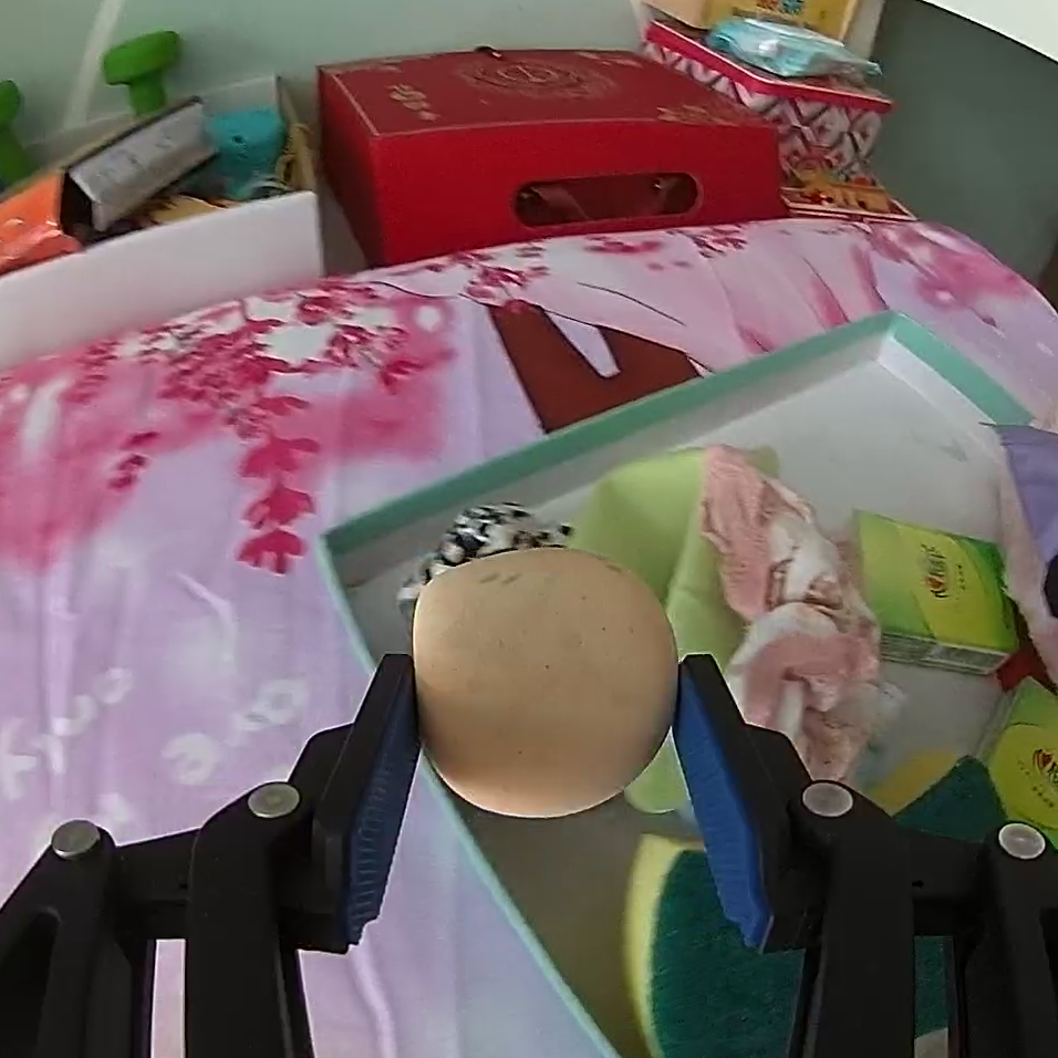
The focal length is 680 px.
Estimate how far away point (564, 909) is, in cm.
15.3
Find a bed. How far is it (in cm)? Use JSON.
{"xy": [81, 536], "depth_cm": 21.4}
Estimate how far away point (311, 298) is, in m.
0.318
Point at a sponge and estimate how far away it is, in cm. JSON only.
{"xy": [712, 989], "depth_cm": 10.7}
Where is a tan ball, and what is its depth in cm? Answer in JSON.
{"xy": [546, 680], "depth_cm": 10.8}
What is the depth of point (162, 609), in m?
0.200
